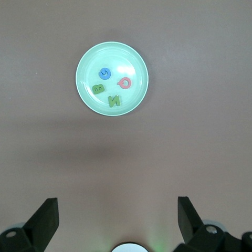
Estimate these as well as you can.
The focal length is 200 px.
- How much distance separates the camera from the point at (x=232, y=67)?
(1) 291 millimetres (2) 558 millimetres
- (2) 558 millimetres
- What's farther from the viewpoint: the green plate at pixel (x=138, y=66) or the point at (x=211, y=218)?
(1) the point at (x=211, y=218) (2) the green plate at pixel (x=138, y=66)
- (1) the point at (x=211, y=218)
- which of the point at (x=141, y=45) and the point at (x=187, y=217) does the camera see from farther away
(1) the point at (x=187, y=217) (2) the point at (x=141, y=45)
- (2) the point at (x=141, y=45)
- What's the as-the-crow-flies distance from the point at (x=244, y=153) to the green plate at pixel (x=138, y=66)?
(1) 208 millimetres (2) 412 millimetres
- (2) 412 millimetres
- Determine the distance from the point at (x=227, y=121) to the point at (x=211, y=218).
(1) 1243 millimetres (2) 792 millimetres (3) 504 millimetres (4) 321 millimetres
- (4) 321 millimetres
